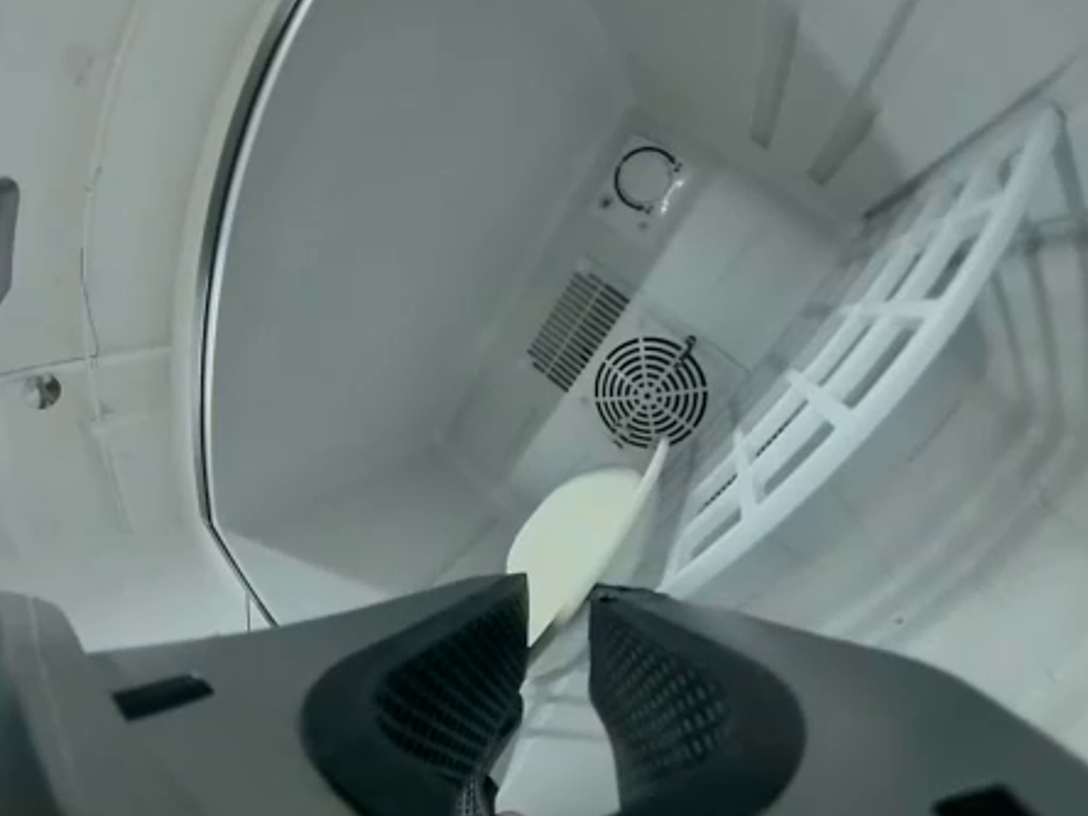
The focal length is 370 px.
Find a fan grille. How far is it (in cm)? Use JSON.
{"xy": [650, 390], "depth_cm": 25.2}
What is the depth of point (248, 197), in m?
0.100
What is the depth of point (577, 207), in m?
0.251
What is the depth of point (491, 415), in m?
0.324
